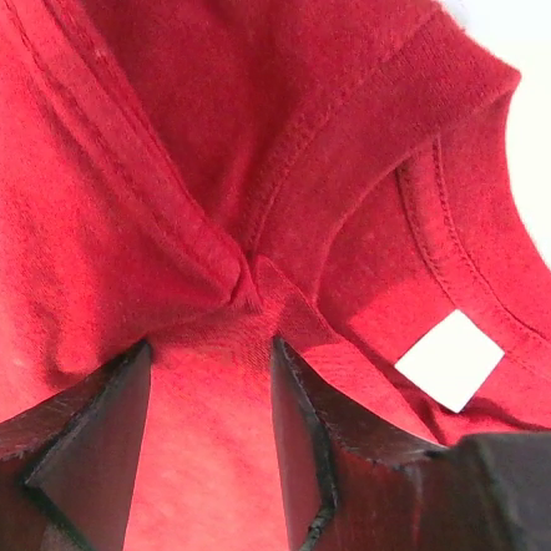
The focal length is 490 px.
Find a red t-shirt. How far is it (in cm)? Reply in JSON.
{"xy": [206, 176], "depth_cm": 12.5}
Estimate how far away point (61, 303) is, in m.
0.133
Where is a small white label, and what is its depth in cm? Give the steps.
Location: (449, 363)
Edges: (424, 392), (479, 329)
Span in the image = sqrt((479 - 424)**2 + (392 - 329)**2) = 84 px
Actual span ~ 2.6 cm
Depth = focal length * actual span / span in the image = 490 * 2.6 / 84 = 15.2 cm
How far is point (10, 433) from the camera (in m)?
0.079
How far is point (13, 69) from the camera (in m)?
0.106
